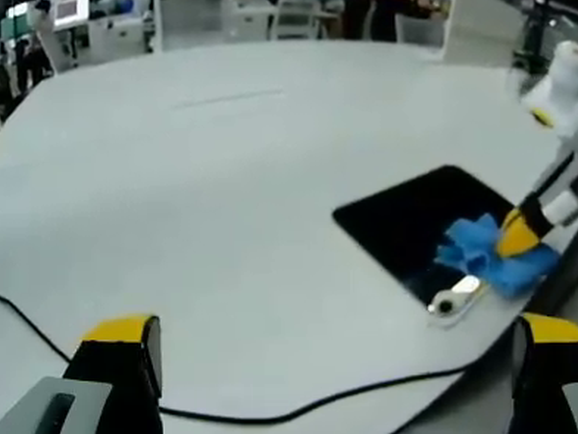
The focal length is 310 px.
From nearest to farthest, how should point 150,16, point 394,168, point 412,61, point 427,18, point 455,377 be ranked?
point 455,377 → point 394,168 → point 412,61 → point 427,18 → point 150,16

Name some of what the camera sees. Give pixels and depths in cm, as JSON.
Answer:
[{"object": "desk", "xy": [209, 190], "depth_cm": 34.9}]

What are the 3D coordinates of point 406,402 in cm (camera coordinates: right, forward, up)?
(7.5, 17.6, -13.0)

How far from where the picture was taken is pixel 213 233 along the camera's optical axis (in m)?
0.298

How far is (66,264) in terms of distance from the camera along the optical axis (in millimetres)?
251

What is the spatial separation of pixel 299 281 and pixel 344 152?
0.234 m

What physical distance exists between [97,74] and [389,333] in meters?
1.049

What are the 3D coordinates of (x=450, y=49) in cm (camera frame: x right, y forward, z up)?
(65.9, 102.9, 68.7)

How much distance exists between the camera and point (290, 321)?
228 mm

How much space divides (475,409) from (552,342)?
0.143 m

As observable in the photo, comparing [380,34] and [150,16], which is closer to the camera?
[380,34]

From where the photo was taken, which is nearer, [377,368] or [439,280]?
[377,368]

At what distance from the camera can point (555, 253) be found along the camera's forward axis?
0.216 m

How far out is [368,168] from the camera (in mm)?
396

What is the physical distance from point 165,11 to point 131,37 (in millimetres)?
1055

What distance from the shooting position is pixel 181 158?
0.402m

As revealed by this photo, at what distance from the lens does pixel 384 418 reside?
169 mm

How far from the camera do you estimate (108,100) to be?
0.588 metres
